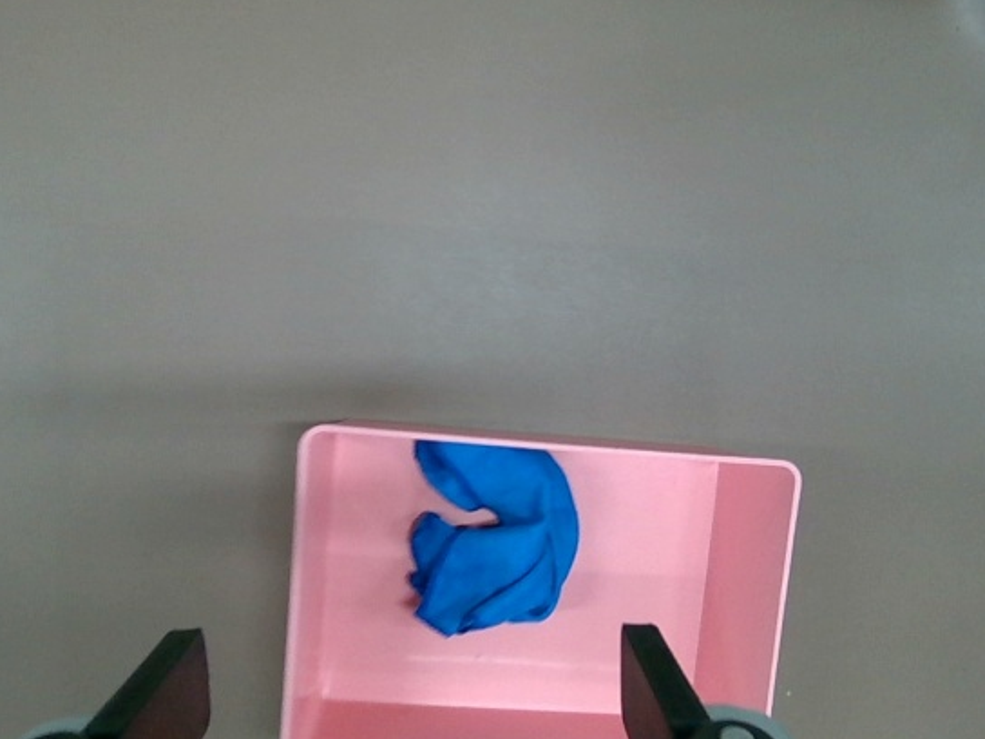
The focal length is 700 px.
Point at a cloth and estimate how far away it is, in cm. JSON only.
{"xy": [482, 575], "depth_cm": 50.8}
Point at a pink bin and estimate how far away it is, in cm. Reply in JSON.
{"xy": [502, 714], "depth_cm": 55.4}
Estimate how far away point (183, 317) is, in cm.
52.1
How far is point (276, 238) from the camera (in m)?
0.521
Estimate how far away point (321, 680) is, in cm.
54.9
